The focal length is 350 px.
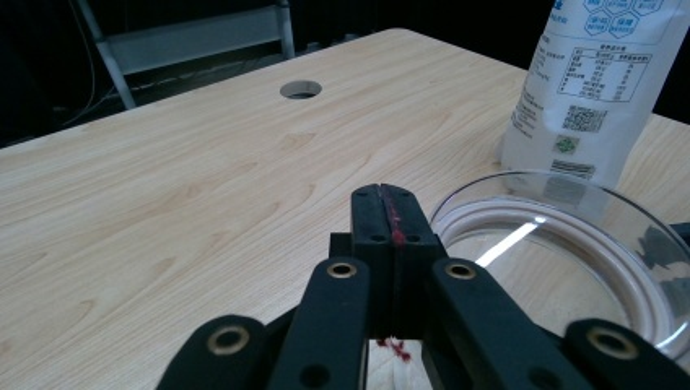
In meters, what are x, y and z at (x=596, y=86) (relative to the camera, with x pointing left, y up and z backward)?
(-0.149, 0.065, -0.209)

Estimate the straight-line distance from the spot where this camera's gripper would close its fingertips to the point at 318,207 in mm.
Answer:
163

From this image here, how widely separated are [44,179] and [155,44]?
130.8 cm

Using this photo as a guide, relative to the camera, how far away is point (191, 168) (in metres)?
0.312

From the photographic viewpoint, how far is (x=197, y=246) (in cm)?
24.7

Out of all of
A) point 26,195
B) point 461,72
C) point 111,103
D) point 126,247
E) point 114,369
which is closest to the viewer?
point 114,369

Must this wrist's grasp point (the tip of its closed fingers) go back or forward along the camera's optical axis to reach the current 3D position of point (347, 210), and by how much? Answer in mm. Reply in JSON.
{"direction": "forward", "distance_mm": 157}

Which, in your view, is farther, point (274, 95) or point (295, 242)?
point (274, 95)

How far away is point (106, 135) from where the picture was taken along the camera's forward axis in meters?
0.350

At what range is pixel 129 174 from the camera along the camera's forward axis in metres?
0.305

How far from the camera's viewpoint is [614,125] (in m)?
0.213

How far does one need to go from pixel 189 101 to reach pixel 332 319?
0.405 metres

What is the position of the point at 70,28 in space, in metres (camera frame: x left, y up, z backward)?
(1.034, 0.630, -1.319)

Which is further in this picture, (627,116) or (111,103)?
(111,103)

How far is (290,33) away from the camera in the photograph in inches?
63.48

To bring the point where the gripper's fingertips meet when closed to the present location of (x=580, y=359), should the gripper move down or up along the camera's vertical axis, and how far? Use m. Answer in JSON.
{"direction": "down", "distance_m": 0.018}

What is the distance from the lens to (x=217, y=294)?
0.219m

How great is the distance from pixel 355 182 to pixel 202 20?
1.443 m

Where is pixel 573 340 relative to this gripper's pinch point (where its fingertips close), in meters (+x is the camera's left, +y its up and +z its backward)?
(-0.026, -0.015, 0.058)

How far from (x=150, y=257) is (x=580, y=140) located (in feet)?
0.963

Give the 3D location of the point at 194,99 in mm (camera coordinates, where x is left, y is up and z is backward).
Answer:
(173, 109, -402)

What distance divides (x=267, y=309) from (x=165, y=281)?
0.072m

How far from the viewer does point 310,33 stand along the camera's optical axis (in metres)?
2.044

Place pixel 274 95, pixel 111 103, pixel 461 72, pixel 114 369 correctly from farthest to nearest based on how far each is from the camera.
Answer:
pixel 111 103 → pixel 461 72 → pixel 274 95 → pixel 114 369

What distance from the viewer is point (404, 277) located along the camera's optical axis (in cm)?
8.1

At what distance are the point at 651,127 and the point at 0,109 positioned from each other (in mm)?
1598

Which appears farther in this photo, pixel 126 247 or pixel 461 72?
pixel 461 72
